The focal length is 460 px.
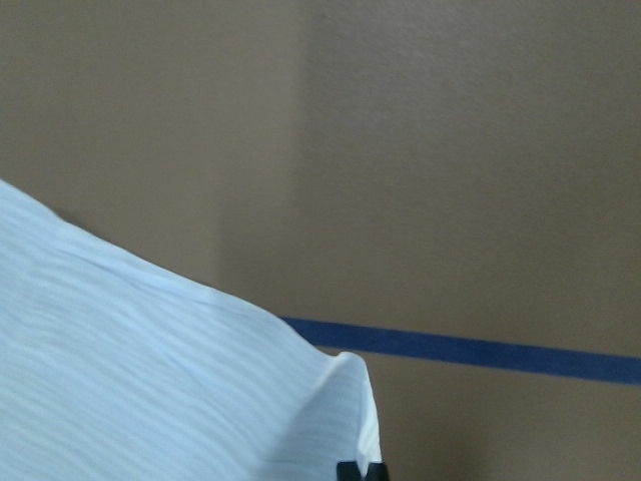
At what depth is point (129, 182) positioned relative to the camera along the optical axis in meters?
0.187

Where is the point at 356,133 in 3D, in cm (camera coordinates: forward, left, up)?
(17.3, -1.3, 3.9)

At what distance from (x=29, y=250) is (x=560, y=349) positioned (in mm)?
212

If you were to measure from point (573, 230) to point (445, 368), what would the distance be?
6.7 centimetres

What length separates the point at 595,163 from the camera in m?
0.162

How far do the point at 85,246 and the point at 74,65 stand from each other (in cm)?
7.4

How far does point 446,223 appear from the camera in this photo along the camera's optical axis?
17.0 centimetres

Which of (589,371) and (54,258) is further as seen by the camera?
(54,258)

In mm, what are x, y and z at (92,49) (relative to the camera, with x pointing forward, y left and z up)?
(187, 93, 76)

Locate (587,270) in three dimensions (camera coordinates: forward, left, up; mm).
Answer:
(164, -94, -11)

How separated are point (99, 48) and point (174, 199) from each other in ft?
0.225

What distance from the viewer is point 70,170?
0.190 metres

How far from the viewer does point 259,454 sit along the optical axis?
17.9cm

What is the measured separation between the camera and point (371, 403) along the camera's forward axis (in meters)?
0.172

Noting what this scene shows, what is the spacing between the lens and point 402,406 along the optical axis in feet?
0.575

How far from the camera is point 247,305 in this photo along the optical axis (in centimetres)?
18.1

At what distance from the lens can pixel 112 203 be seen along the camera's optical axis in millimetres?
188

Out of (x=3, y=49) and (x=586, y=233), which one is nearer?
(x=586, y=233)

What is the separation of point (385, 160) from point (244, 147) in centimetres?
5.4

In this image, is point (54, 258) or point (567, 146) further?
point (54, 258)

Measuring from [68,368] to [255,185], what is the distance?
10.9 centimetres
